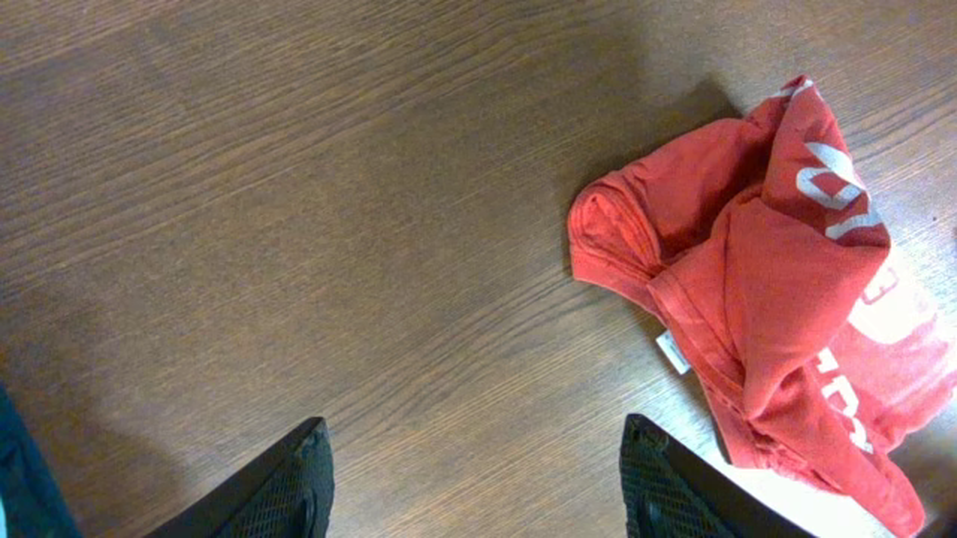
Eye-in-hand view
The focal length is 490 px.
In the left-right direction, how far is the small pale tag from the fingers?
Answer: Right 12.8 centimeters.
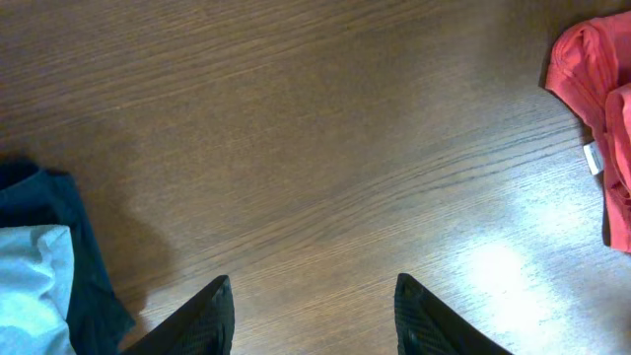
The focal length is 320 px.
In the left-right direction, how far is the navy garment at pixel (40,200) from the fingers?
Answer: Left 21.3 centimeters.
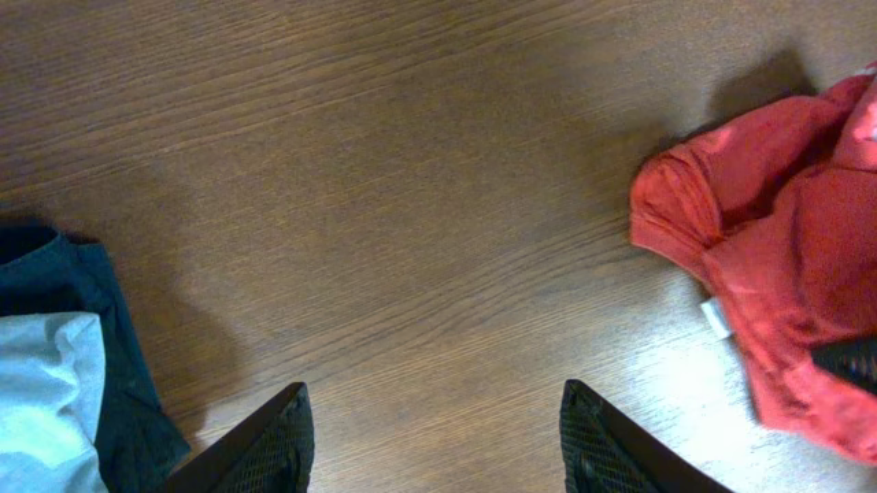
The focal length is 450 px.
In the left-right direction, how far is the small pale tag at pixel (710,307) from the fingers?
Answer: Right 18.7 centimeters.
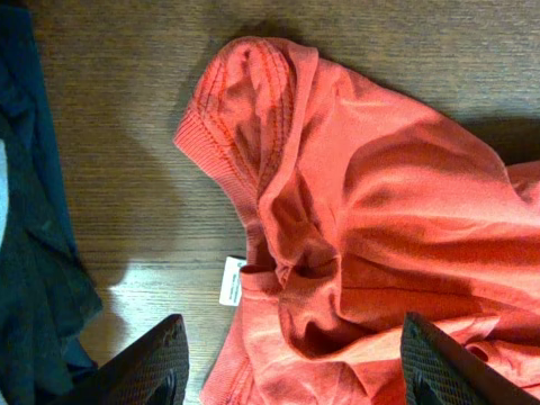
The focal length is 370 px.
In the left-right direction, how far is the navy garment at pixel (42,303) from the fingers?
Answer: Left 10.7 centimeters.
